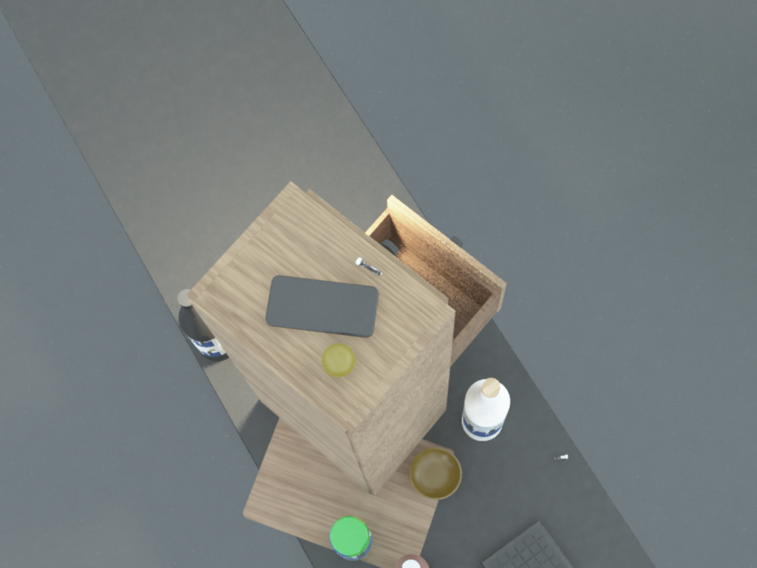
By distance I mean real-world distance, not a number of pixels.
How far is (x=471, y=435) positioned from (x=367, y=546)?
0.288m

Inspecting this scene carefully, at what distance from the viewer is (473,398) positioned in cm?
188.4

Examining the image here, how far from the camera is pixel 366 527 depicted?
1.934 m

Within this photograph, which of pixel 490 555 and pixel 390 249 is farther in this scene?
pixel 490 555

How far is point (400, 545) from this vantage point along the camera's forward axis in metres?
2.027

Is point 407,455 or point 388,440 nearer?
point 388,440

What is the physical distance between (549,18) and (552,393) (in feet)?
3.742

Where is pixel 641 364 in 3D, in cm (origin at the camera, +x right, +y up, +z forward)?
(71.1, -21.7, 303.1)

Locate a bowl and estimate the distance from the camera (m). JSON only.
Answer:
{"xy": [435, 473], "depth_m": 2.059}

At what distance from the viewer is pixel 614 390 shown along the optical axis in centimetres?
301.3

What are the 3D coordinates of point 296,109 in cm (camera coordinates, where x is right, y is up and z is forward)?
(-16.7, 35.7, 229.3)

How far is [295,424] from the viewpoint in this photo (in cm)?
196.3

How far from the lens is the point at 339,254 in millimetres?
1476

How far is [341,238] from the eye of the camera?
1.483m

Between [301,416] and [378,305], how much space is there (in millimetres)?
337

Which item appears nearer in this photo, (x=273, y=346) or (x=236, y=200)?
(x=273, y=346)

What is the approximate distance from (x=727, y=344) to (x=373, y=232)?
151.0cm

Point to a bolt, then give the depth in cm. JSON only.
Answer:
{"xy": [366, 265], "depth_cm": 146.2}

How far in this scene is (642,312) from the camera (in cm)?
307.3
